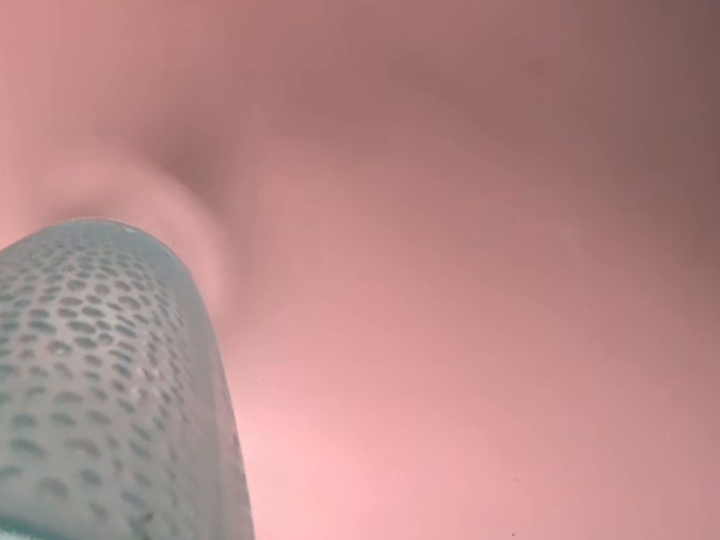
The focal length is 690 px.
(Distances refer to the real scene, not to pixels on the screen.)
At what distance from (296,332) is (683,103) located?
0.416 feet

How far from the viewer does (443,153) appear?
205mm

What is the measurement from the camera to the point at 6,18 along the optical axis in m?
0.175

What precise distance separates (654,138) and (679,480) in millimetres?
97

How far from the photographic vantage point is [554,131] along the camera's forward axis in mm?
210

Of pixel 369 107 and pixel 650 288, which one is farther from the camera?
pixel 650 288

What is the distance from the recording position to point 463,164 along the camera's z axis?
0.206 meters

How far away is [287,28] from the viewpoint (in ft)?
0.624

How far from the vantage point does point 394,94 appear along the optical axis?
0.199 metres

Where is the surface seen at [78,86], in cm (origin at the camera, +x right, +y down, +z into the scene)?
(-8.0, -4.9, 18.2)

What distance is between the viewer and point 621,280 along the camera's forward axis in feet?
0.724

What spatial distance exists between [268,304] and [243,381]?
0.076 feet

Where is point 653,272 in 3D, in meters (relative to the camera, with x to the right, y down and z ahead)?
(0.083, 0.000, 0.222)

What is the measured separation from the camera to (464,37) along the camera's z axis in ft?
0.656

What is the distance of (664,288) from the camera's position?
0.734 feet

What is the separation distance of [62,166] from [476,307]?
0.127 m

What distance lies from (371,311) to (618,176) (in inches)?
3.14

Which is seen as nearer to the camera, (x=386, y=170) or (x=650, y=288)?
(x=386, y=170)

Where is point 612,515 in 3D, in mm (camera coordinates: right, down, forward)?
(74, 69, 233)

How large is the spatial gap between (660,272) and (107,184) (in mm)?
163
